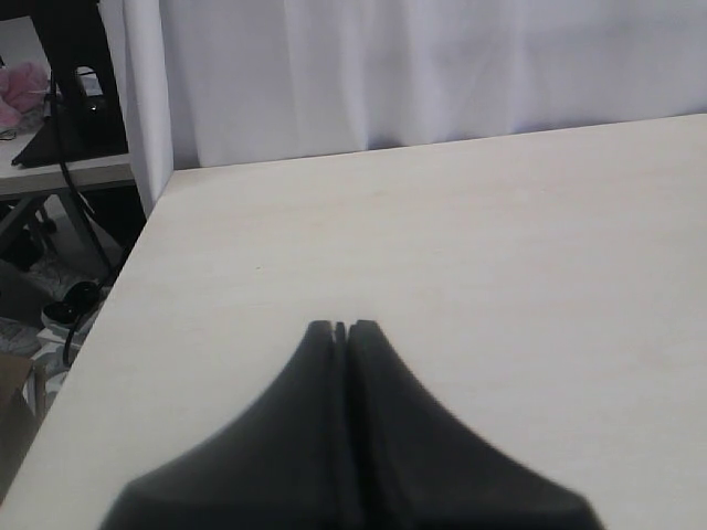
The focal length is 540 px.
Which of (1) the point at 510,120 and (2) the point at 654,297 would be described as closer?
(2) the point at 654,297

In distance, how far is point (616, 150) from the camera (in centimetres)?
62.4

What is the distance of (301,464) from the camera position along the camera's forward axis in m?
0.063

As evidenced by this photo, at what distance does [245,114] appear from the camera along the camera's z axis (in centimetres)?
64.6

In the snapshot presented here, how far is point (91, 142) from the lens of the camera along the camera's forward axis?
2.552 ft

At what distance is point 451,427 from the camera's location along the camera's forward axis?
76 mm

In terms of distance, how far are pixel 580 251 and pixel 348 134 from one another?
312mm

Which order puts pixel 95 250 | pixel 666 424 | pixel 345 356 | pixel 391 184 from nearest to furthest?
pixel 345 356, pixel 666 424, pixel 391 184, pixel 95 250

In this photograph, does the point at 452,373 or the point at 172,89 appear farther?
the point at 172,89

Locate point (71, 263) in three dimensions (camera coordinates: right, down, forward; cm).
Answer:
(-76.5, 6.4, 149.8)

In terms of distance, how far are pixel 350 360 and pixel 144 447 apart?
0.297 meters

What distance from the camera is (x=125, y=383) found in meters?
0.392

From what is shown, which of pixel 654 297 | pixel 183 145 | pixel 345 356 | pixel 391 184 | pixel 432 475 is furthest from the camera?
pixel 183 145

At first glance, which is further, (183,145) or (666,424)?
(183,145)

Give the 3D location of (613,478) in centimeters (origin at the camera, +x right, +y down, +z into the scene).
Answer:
(14.2, 13.0, 29.9)

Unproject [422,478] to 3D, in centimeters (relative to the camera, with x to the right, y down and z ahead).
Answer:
(0.8, 2.6, 6.0)

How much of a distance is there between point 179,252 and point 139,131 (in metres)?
0.177

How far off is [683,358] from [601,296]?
2.88 inches

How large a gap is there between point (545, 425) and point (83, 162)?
666 mm

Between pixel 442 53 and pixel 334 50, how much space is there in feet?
0.417

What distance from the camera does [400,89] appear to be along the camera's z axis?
25.44 inches

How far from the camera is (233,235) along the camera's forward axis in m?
0.547

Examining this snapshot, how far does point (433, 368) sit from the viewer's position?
1.234 ft
